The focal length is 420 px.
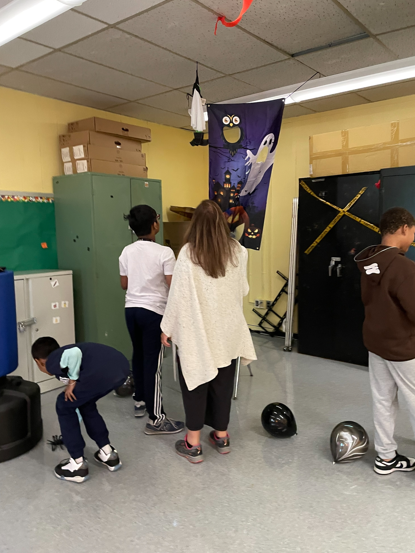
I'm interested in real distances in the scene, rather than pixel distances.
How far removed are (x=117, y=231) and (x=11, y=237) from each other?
0.97 meters

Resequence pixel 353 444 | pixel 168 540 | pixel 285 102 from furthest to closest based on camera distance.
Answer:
pixel 285 102
pixel 353 444
pixel 168 540

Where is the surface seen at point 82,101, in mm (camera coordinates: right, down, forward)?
(-1288, -1805, 4286)

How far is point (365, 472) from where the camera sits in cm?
239

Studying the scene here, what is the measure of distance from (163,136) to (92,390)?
3911 mm

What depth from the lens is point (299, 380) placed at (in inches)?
152

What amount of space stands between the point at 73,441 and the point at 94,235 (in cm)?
207

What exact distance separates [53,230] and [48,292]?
2.64 feet

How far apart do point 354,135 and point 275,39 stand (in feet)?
4.96

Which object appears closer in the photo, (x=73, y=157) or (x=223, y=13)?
(x=223, y=13)

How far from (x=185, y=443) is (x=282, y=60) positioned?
3.01 metres

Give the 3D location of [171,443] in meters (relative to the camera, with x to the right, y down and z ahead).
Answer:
(-0.24, 1.11, 2.77)

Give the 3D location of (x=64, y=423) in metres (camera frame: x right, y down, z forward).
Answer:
(-0.79, 0.81, 2.32)

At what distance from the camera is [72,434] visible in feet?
7.68

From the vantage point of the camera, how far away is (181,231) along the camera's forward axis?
5.07 metres

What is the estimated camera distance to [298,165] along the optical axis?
5175 mm

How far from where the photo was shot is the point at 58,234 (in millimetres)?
4209

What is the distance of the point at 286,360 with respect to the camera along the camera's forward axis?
4459 millimetres

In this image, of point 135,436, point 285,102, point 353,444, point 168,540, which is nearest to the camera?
point 168,540

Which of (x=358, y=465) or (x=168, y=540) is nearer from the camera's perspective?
(x=168, y=540)

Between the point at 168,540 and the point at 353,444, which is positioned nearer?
the point at 168,540

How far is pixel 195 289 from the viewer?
2342 mm

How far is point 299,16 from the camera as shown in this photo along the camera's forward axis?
2.70 metres
